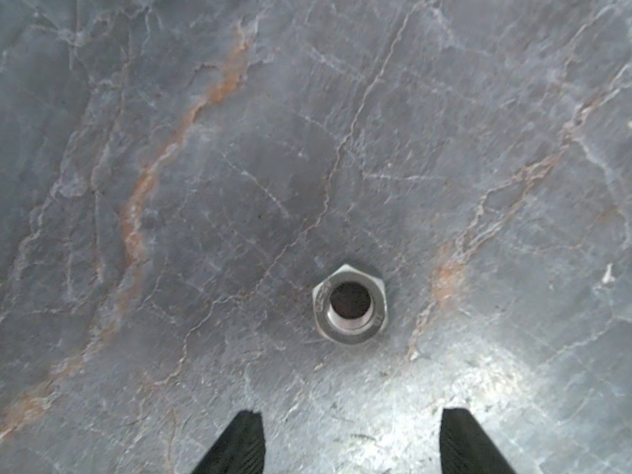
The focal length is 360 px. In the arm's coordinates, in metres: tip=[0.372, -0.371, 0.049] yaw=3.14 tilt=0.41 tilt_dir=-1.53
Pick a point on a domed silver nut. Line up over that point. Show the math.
Domed silver nut: at (349, 296)
Going straight down, the gripper lands at: (346, 370)
Offset right in the image: about 0.001 m
Offset up in the image: about 0.027 m
Image right, in the arm's axes = (cos(yaw), sin(yaw)) = (cos(3.14), sin(3.14)) = (-1.000, 0.002)
Image up, in the arm's axes = (-sin(yaw), cos(yaw)) = (-0.002, -1.000)
Move = offset right * image right + offset up * image up = 0.001 * (-1.000, 0.002) + 0.027 * (-0.002, -1.000) = (-0.001, -0.027) m
Target = tip + move = (0.372, -0.371) + (-0.001, -0.027) = (0.371, -0.398) m
Distance to move = sqrt((-0.001)^2 + (-0.027)^2) = 0.027 m
Lined up already (within 0.02 m)? 0.027 >= 0.02, so no
